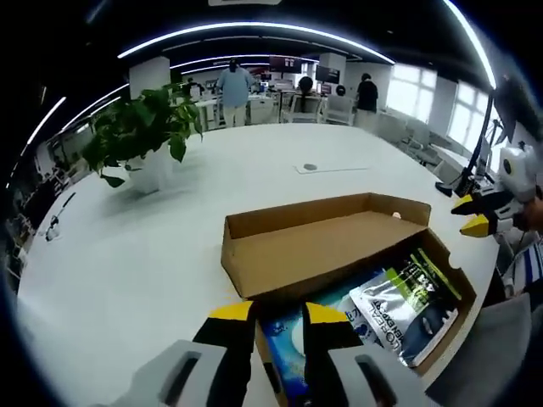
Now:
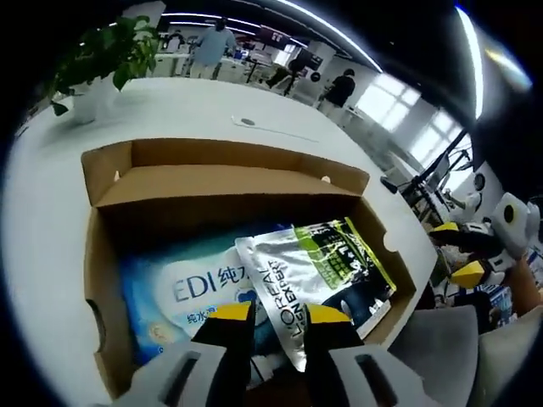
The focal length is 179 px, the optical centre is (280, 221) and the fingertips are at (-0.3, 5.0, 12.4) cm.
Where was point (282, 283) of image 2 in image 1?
[384, 315]
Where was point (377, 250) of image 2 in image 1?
[445, 270]
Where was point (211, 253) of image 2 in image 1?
[330, 304]
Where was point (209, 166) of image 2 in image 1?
[300, 228]
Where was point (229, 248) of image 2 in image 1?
[343, 297]
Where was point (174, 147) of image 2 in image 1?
[264, 217]
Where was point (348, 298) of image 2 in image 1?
[427, 314]
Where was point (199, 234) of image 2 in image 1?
[320, 291]
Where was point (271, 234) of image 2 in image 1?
[372, 281]
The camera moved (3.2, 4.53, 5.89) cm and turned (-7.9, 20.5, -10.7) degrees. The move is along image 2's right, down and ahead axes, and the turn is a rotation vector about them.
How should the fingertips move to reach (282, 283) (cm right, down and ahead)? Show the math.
Same point in image 1: (384, 315)
Lens distortion: too large to triangulate
Estimated depth ≈ 13.6 cm
Right of the camera ≈ 0.1 cm
Down from the camera ≈ 4.9 cm
Offset = (right, down, depth) − fingertips = (0.1, 4.9, 13.6) − (-0.3, 5.0, 12.4) = (0.4, -0.1, 1.2) cm
Between the fingers? maybe
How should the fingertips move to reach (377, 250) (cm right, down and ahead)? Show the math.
Same point in image 1: (445, 270)
Lens distortion: too large to triangulate
Estimated depth ≈ 21.2 cm
Right of the camera ≈ 13.1 cm
Down from the camera ≈ 3.9 cm
Offset = (right, down, depth) − fingertips = (13.1, 3.9, 21.2) − (-0.3, 5.0, 12.4) = (13.4, -1.1, 8.8) cm
Between the fingers? no
